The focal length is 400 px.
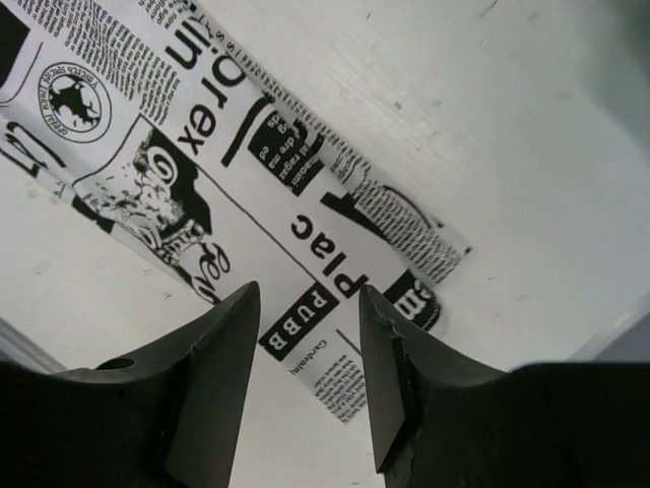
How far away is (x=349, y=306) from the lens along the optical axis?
0.264 meters

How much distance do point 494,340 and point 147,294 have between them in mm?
238

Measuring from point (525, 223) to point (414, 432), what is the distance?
0.208 meters

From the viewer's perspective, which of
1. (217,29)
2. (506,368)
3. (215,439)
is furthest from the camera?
(506,368)

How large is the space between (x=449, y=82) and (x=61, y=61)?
0.773 feet

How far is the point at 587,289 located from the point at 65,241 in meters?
0.347

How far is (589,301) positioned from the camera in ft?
0.816

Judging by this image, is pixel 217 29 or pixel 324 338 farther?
pixel 324 338

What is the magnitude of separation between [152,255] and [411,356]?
0.230 m

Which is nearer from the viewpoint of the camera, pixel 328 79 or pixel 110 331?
pixel 328 79

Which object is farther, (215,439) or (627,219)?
(627,219)

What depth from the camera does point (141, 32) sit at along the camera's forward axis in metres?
0.233

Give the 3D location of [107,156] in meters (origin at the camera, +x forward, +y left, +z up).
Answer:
(0.256, 0.142, 0.061)

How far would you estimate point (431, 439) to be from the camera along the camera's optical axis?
6.1 cm

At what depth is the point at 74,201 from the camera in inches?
10.43

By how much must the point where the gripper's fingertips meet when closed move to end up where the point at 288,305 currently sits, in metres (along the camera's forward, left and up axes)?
(0.119, 0.018, -0.021)

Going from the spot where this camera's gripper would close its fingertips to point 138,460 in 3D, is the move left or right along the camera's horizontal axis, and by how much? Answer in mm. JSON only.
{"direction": "left", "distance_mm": 21}

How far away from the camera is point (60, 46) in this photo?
0.241 metres

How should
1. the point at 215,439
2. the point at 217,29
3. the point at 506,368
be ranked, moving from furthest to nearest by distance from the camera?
the point at 506,368, the point at 217,29, the point at 215,439

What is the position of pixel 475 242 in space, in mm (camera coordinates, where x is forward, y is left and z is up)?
(246, -93, 5)

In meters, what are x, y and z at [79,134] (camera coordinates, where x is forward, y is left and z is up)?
(0.254, 0.158, 0.074)

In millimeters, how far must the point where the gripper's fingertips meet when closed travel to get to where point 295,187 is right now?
113

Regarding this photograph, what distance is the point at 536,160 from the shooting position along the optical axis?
23.1 centimetres

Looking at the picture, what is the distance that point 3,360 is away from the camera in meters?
0.304

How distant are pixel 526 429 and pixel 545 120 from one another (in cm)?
23.4

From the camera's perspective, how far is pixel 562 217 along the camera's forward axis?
0.237 meters

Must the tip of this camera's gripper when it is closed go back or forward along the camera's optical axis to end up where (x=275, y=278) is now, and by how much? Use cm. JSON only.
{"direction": "forward", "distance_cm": 11.5}
